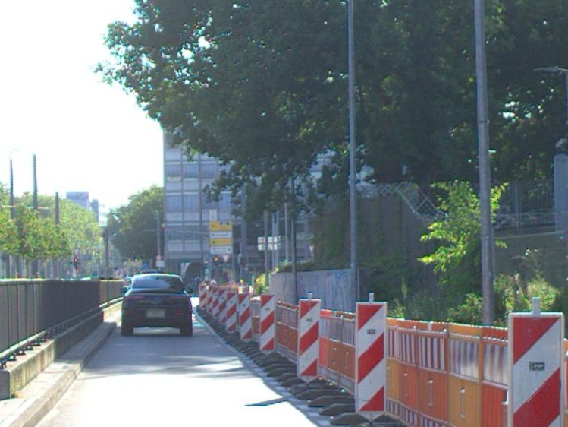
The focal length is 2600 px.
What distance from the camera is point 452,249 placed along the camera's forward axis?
202 ft

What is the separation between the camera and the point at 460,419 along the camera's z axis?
70.2 ft

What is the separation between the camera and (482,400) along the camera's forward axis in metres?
19.9

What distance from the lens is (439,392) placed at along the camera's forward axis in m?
23.0

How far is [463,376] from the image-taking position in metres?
20.9

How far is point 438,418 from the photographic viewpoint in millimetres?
23160
